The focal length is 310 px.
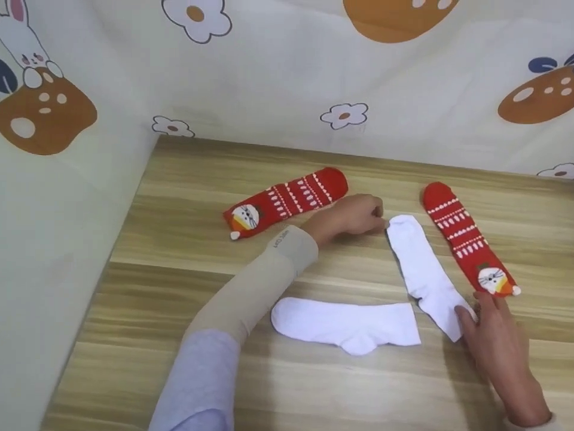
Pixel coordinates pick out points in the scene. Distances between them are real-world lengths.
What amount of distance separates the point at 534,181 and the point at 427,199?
266 mm

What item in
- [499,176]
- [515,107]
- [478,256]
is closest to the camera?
[515,107]

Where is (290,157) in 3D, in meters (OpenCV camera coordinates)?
(0.008, -0.129, 0.702)

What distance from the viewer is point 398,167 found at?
69.4 centimetres

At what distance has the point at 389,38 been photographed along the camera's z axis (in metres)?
0.385

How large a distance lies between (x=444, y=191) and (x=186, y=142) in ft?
1.924

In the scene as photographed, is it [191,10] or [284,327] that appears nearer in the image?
[191,10]

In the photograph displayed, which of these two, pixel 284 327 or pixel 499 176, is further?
pixel 499 176

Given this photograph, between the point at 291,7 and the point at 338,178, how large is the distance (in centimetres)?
35.4

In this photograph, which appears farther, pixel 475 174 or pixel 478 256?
pixel 475 174

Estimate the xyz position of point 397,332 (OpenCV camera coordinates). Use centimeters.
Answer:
(19.2, 20.3, 53.2)

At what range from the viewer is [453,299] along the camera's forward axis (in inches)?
21.88

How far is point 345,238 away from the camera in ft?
2.018

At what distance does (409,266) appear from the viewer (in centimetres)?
58.5

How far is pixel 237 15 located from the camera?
411mm

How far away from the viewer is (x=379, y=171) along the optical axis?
685mm

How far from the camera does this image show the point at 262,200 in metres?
0.654

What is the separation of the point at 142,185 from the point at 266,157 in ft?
0.877

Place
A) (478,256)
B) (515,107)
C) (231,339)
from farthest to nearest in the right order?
(478,256), (515,107), (231,339)

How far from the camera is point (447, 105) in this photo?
52.4cm

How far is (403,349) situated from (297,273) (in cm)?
24.0

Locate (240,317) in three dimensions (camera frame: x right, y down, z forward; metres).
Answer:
(-0.060, 0.132, 0.412)

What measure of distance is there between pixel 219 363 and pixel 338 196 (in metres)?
0.410
